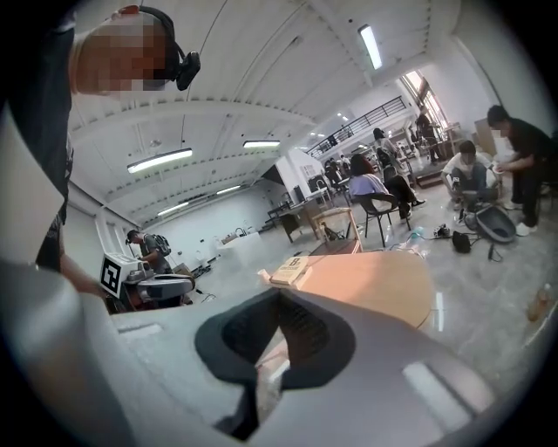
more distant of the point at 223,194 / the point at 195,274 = point at 223,194
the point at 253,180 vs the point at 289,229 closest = point at 289,229
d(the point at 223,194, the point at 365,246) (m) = 4.73
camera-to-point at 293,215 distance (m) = 3.03
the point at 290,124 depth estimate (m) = 3.30
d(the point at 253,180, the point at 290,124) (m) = 2.66
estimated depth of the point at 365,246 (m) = 1.53
